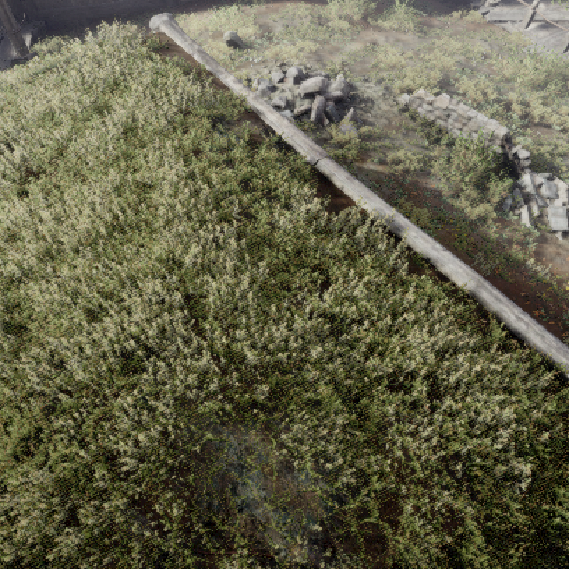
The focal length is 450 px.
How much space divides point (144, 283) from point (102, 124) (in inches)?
93.7

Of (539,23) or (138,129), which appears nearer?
(138,129)

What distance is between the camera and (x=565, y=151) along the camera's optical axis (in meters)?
11.4

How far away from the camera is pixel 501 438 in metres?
3.19

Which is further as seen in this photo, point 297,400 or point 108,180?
point 108,180

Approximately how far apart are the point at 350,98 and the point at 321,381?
9.75 metres

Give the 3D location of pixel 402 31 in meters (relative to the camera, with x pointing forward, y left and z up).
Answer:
(15.23, -3.71, 8.20)

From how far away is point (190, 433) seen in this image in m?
3.05

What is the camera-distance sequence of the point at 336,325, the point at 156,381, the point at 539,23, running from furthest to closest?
the point at 539,23 → the point at 336,325 → the point at 156,381

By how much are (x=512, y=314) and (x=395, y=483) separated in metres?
1.89

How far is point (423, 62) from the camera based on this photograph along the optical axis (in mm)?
13473

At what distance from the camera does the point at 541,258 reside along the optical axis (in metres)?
8.87

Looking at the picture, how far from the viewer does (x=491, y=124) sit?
10.2 m

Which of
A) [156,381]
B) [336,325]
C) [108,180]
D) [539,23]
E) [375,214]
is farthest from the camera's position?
[539,23]

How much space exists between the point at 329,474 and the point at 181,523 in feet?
3.42

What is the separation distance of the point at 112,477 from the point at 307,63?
12233 millimetres

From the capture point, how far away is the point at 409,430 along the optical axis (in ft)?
10.7

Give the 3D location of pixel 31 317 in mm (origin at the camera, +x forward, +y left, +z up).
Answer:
(3471, 2104, -272)

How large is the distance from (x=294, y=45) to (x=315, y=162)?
10.2 m

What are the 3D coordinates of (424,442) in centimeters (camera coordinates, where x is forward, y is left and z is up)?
(319, -95, -109)

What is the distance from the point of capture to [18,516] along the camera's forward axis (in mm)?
2688

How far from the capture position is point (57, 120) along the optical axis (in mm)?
4824

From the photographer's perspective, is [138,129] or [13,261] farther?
[138,129]
